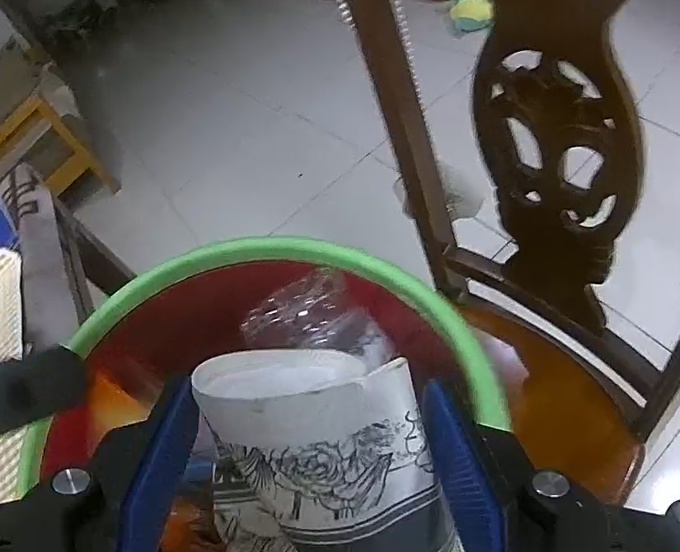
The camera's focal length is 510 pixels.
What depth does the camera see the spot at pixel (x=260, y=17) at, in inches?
~107.5 inches
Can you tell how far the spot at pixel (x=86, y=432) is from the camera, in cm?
~25.7 centimetres
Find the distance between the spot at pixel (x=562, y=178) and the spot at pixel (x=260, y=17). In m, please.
~2.839 metres
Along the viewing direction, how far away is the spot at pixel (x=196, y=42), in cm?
~290.6 centimetres
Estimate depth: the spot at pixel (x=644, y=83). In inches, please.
~50.4 inches
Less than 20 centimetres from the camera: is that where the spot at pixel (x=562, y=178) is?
No
